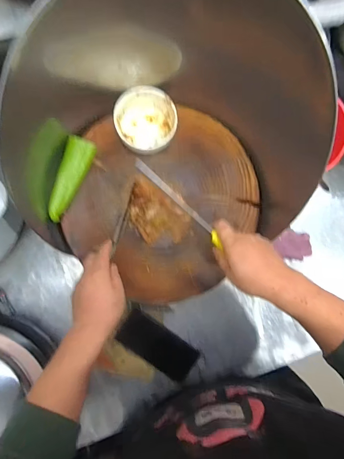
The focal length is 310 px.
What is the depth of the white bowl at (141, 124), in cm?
56.4
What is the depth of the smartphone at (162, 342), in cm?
63.0
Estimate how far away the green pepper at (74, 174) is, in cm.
55.7
